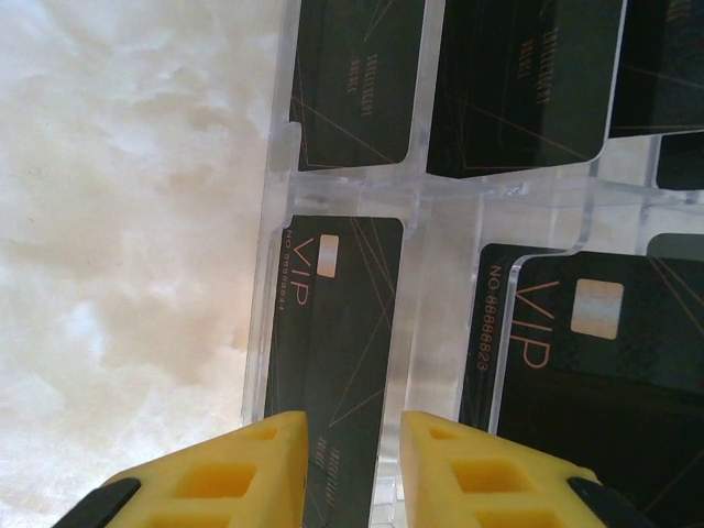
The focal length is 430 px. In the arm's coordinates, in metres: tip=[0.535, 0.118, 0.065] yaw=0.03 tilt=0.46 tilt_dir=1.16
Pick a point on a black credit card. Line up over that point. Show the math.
Black credit card: at (338, 263)
Going straight down, the gripper lands at: (351, 424)
Gap right in the image ≈ -0.001 m
Gap up in the image ≈ 0.037 m
Image right, in the arm's axes = (cos(yaw), sin(yaw)) = (cos(0.03), sin(0.03)) = (1.000, 0.030)
Image up, in the arm's axes = (-sin(yaw), cos(yaw)) = (-0.030, 1.000)
Move = gap right × image right + gap up × image up = -0.001 × (1.000, 0.030) + 0.037 × (-0.030, 1.000) = (-0.002, 0.037) m
Goal = tip + move = (0.535, 0.118) + (-0.002, 0.037) = (0.533, 0.155) m
Distance to move = √((-0.002)² + 0.037²) = 0.037 m
Lined up before the move (within 0.02 m)? 0.037 ≥ 0.02, so no
